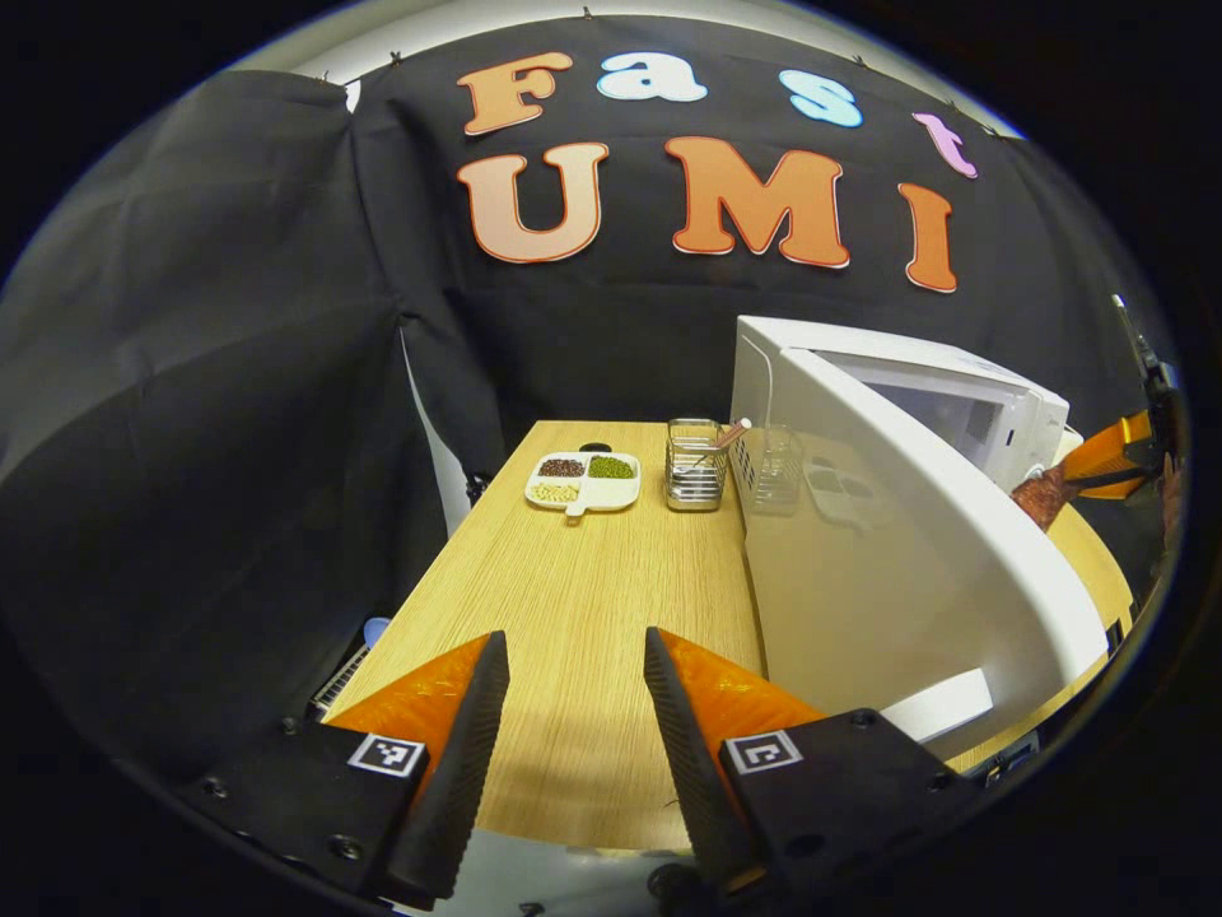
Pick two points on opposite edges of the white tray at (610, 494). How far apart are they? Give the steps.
Physical span: about 16.2 cm
Edge pixels: (525, 485), (640, 485)
Span in the image = 640 - 525 = 115 px
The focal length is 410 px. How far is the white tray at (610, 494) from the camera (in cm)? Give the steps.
Distance from the camera = focal length * physical span / span in the image = 410 * 16.2 / 115 = 57.8 cm
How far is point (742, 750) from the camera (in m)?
0.057
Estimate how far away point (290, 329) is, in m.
0.541
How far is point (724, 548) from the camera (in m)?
0.438
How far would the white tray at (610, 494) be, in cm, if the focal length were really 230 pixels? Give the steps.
Distance from the camera = focal length * physical span / span in the image = 230 * 16.2 / 115 = 32.4 cm
